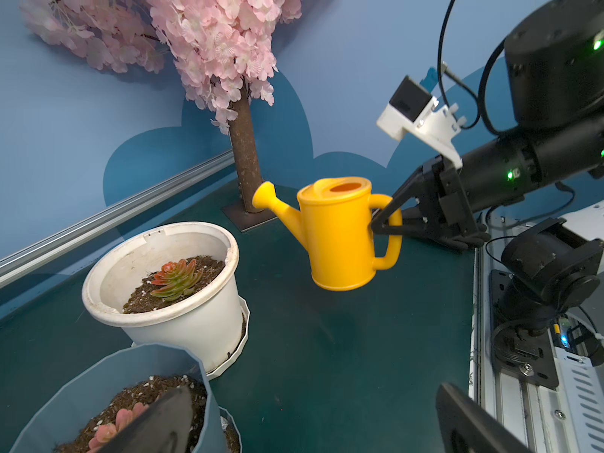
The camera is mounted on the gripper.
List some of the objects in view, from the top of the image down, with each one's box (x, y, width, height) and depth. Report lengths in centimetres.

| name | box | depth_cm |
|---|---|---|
| artificial cherry blossom tree | [20, 0, 281, 212] | 40.8 |
| white plastic flower pot | [82, 222, 168, 157] | 29.5 |
| green red succulent | [150, 259, 53, 42] | 31.3 |
| blue plastic flower pot | [10, 344, 217, 109] | 20.5 |
| pink succulent | [88, 402, 60, 51] | 20.4 |

